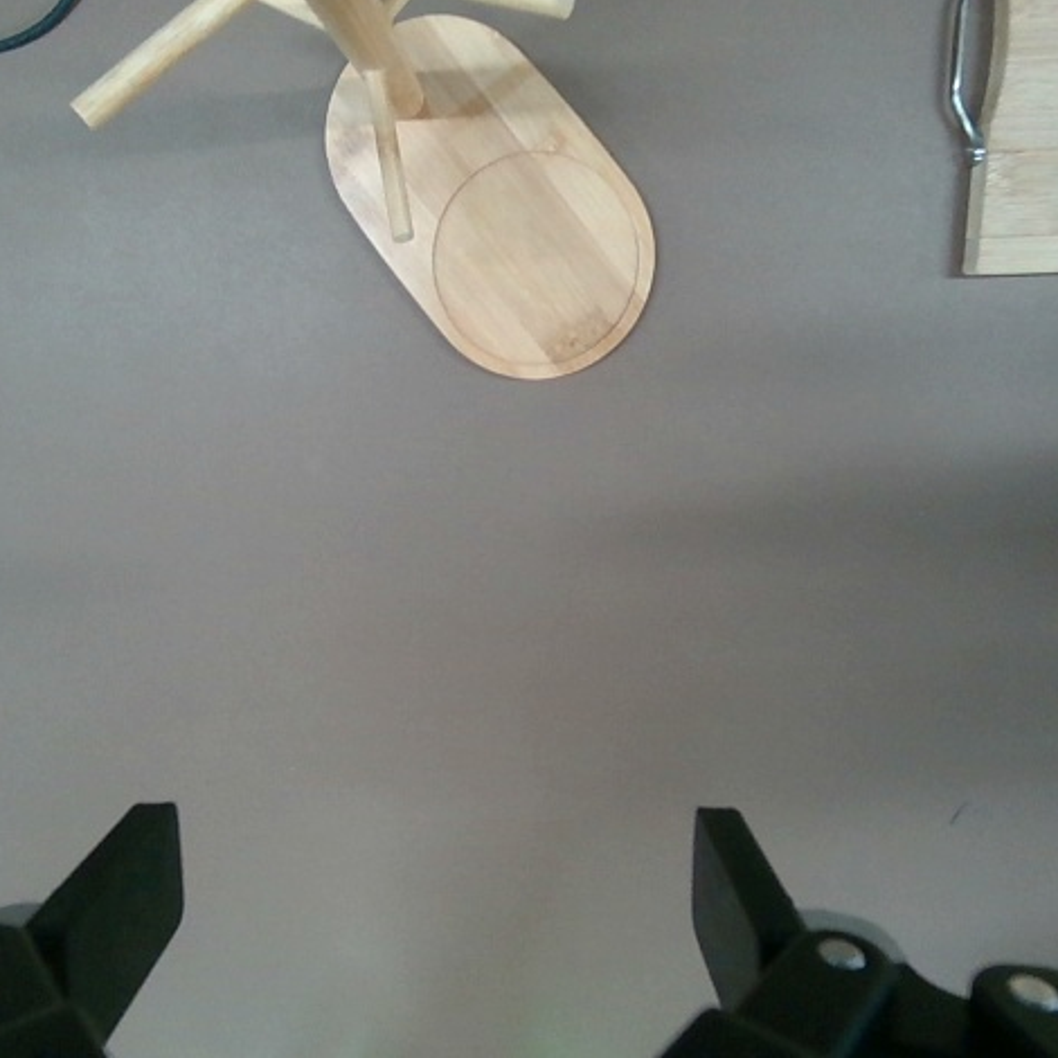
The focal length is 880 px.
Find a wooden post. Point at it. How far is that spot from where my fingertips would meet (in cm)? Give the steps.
Where the fingertips would meet: at (436, 857), depth ≈ 16.4 cm
Wooden post: at (352, 21), depth ≈ 32.3 cm
Forward = object depth - fingertip depth = 32.3 - 16.4 = 15.9 cm
Right of the fingertips ≈ -4.1 cm
Down from the fingertips ≈ -25.1 cm
Straight-line distance = √(forward² + right² + down²) = √(15.9² + (-4.1)² + (-25.1)²) = 30.0 cm
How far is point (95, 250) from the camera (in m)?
0.52
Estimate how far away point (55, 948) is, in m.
0.11
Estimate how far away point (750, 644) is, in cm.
57.4
